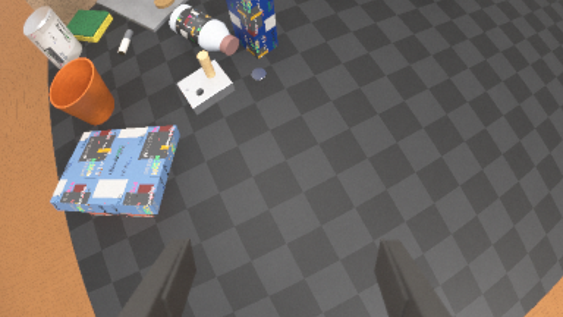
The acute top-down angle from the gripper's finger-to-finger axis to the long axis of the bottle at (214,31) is 37°.
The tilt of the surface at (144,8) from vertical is 90°.
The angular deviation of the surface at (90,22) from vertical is 89°.
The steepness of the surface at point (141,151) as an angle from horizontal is 22°.
